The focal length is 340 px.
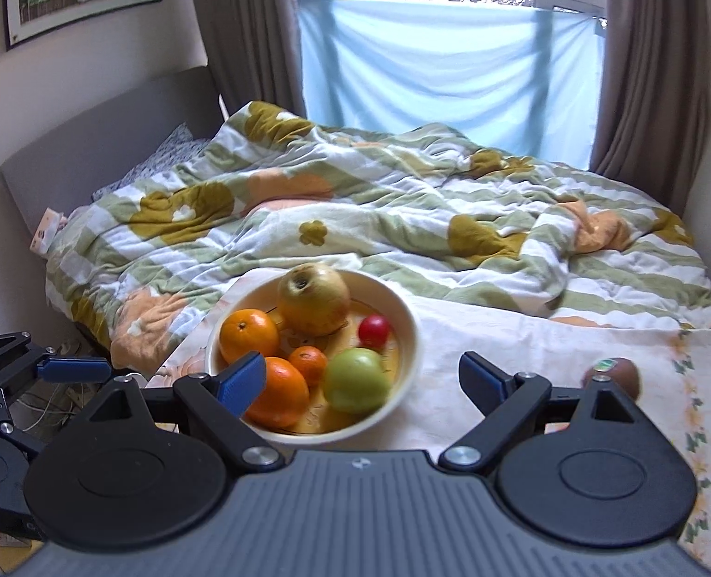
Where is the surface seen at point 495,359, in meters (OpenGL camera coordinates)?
(0.132, -0.068, -0.303)

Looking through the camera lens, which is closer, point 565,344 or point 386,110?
point 565,344

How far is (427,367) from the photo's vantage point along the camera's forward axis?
0.308 metres

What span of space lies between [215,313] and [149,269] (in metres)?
0.523

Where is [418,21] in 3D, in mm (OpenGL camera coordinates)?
(254, 1071, -1058)

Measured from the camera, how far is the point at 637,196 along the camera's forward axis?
0.843 metres

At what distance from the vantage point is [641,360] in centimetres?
27.3

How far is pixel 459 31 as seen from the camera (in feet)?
3.387

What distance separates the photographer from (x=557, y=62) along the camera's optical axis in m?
0.960

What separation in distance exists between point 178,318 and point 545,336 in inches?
25.33

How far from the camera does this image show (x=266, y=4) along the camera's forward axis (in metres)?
0.995

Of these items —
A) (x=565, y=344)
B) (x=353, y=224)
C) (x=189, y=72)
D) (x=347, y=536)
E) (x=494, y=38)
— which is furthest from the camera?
(x=189, y=72)

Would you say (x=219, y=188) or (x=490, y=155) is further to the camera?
(x=490, y=155)

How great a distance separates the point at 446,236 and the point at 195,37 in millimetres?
1526

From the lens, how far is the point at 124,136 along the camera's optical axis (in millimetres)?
987

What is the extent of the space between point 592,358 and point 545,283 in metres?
0.294

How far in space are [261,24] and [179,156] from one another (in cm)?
64.7

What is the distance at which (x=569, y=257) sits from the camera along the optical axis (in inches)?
26.09

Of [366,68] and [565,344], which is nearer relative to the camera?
[565,344]

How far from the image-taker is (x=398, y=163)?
0.896 m

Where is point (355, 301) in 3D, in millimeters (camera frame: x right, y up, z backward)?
(0, -14, -366)

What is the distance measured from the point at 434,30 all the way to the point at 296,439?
1460 millimetres

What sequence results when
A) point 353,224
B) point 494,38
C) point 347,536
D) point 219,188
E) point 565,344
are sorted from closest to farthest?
point 347,536, point 565,344, point 353,224, point 219,188, point 494,38
